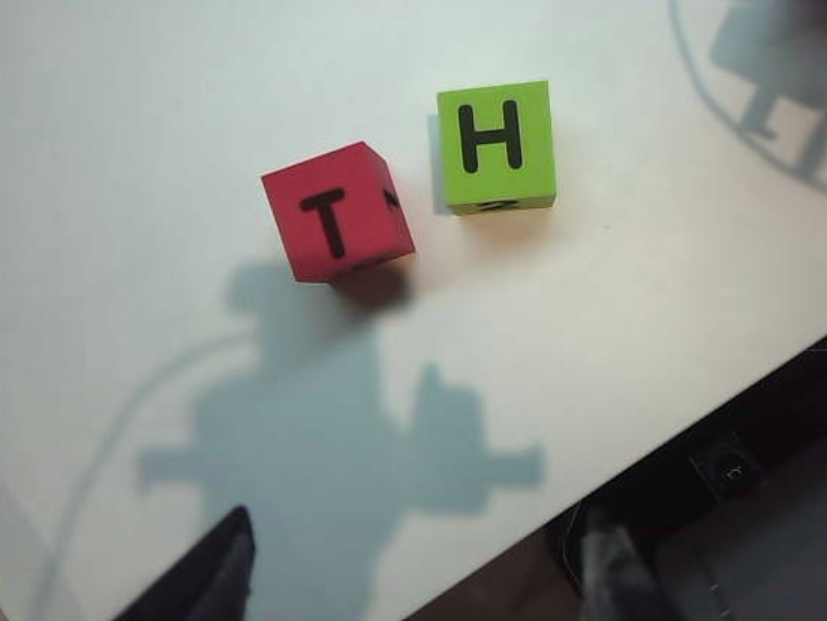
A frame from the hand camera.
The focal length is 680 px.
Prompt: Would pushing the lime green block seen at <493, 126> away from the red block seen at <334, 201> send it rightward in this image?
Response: yes

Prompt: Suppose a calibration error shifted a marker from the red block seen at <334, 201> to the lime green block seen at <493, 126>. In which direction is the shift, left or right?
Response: right

